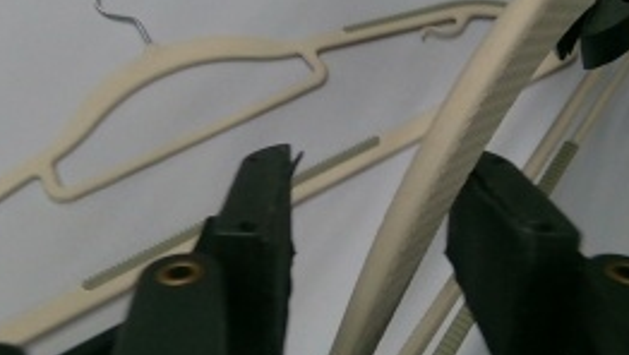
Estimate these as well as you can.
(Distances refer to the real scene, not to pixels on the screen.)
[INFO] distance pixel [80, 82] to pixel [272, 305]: 0.251 m
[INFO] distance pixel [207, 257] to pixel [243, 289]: 0.008 m
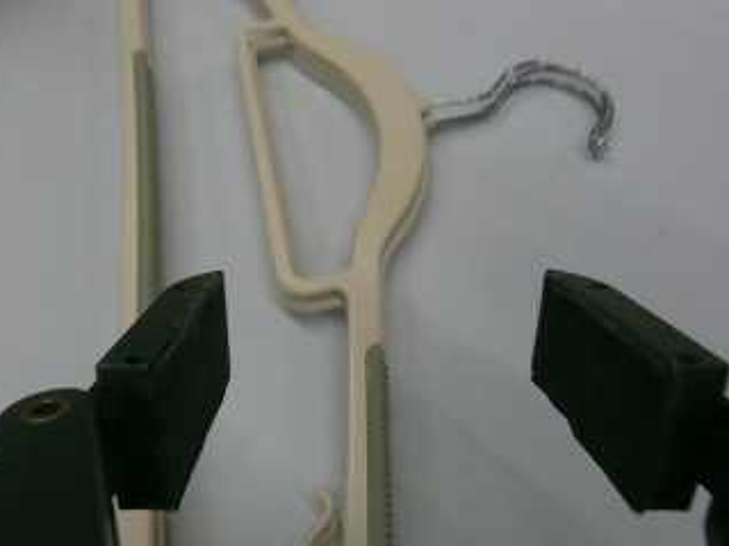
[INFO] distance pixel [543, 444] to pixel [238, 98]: 0.200 m
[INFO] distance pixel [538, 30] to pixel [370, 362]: 0.197 m
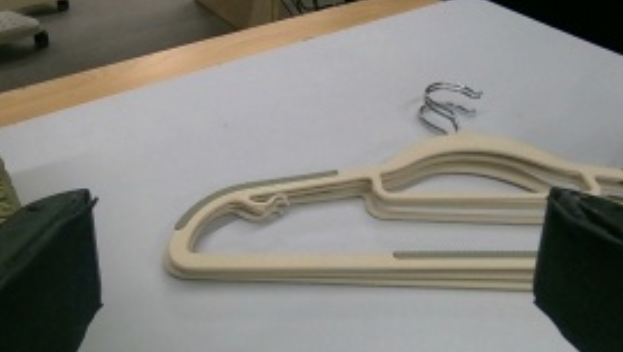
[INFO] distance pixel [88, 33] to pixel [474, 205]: 1.883 m
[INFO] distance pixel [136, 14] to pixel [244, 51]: 1.673 m
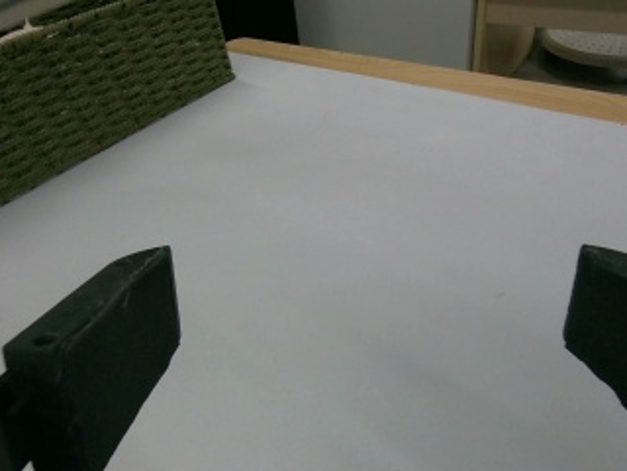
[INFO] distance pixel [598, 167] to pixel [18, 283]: 0.439 m
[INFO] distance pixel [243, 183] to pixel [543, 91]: 0.332 m
